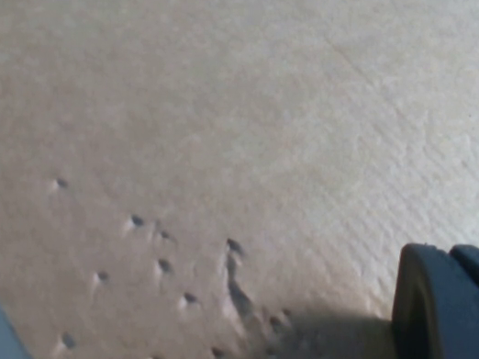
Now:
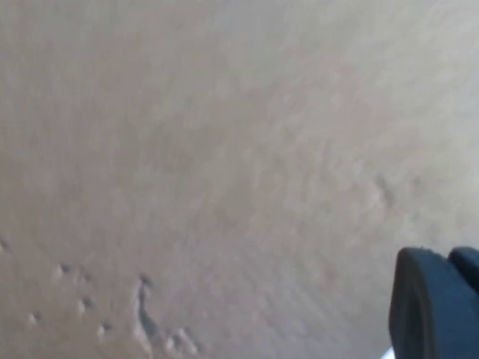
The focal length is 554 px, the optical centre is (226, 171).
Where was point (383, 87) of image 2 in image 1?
out of view
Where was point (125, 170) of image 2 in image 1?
[206, 113]
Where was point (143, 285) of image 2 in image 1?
[232, 251]
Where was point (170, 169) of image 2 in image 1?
[257, 118]
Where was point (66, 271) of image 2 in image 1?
[139, 224]
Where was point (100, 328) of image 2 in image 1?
[181, 299]
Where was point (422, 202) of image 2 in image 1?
out of view
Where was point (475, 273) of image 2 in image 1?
on the gripper
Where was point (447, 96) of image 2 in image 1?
out of view
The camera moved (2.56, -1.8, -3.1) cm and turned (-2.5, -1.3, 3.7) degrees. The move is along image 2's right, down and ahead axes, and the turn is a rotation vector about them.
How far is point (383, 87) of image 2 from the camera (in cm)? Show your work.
Match in image 1: out of view, so can't triangulate
Depth by eye ≈ 20.9 cm
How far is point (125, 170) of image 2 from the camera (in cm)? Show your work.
Match in image 1: (206, 113)
Lens distortion: small
Corrected for the turn = (206, 113) rotated by (2.5, 1.3, -3.7) degrees = (214, 90)
Parallax in x = 214 − 125 = 89 px
Pixels from centre = 214 − 226 = -12 px
Depth = (focal length × move right − pixels from centre × move ahead) / parallax = (554 × 2.56 − (-12) × (-3.1)) / 89 = (1418.24 − 37.2) / 89 = 1381.04 / 89 = 15.5 cm
